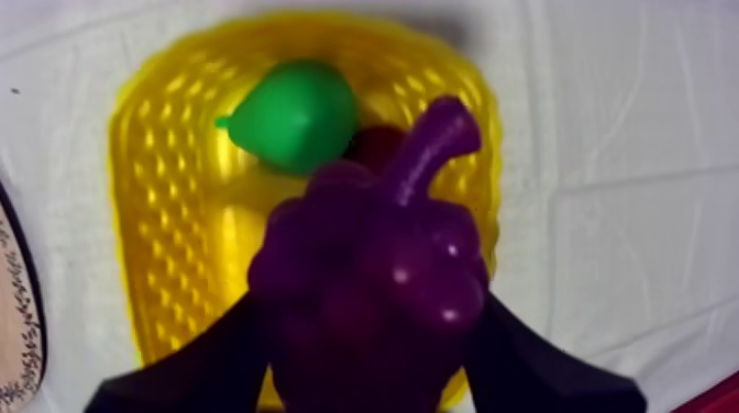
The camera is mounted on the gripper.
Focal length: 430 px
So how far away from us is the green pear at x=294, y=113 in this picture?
21.6 cm

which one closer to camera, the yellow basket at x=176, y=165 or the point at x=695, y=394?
the yellow basket at x=176, y=165

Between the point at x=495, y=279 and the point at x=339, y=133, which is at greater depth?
the point at x=495, y=279

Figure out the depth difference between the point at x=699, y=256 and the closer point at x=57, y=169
9.3 cm

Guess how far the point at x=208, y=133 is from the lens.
25.2 cm

